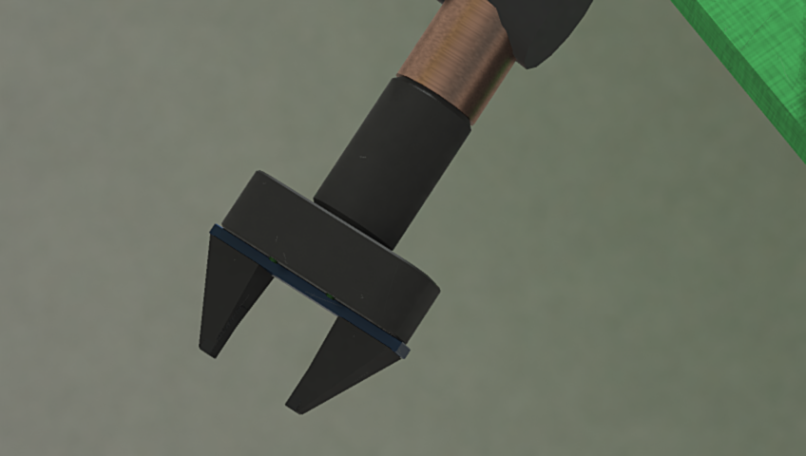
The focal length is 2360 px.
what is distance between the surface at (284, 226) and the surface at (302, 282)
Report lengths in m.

0.03

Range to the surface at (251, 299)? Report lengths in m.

1.15

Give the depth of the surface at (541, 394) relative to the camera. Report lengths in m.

2.13

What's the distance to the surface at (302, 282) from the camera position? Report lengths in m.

1.13

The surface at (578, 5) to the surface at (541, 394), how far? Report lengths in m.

1.01

